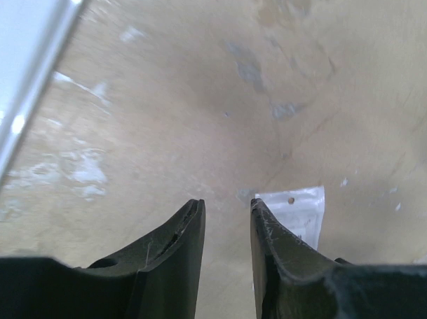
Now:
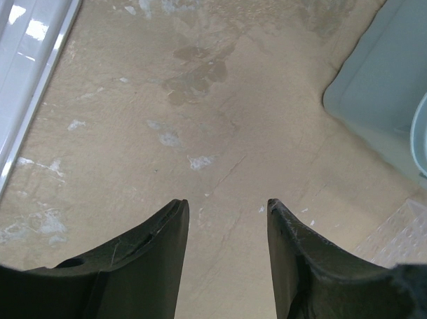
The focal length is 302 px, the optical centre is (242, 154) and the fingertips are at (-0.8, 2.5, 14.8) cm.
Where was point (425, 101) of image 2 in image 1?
out of view
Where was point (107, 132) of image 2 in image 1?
[172, 52]
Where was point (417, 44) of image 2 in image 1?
out of view
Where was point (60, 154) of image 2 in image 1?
[108, 75]
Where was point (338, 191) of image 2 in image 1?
out of view
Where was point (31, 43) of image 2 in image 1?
out of view
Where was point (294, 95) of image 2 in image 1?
[413, 34]
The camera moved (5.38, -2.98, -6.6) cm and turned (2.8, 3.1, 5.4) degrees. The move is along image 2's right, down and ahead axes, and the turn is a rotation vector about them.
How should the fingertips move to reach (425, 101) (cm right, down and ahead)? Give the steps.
In image 1: out of view, so can't triangulate
Estimated depth ~ 17.2 cm
Right of the camera = (x - centre x) * depth / focal length = (425 - 242) * 17.2 / 302 = 10.4 cm
Down from the camera = (y - centre y) * depth / focal length = (101 - 154) * 17.2 / 302 = -3.0 cm
From the fingertips = (right, down, depth) - fingertips = (10.4, -3.0, 17.2) - (-0.8, 2.5, 14.8) = (11.2, -5.5, 2.4) cm
Between the fingers? no
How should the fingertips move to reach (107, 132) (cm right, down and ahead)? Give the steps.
In image 1: (172, 52)
Lens distortion: small
Corrected for the turn = (172, 52) rotated by (-2.8, -3.1, -5.4) degrees = (147, 75)
Shift in y = 75 - 132 = -57 px
Pixels from centre = 75 - 154 = -79 px
Depth = (focal length * move down - pixels from centre * move ahead) / shift = (302 * (-2.98) - (-79) * (-6.6)) / (-57) = (-899.96 - 521.4) / (-57) = -1421.36 / (-57) = 24.9 cm
Right of the camera = (x - centre x) * depth / focal length = (107 - 242) * 24.9 / 302 = -11.1 cm
Down from the camera = (y - centre y) * depth / focal length = (132 - 154) * 24.9 / 302 = -1.8 cm
From the fingertips = (right, down, depth) - fingertips = (-11.1, -1.8, 24.9) - (-0.8, 2.5, 14.8) = (-10.3, -4.3, 10.1) cm
Between the fingers? no
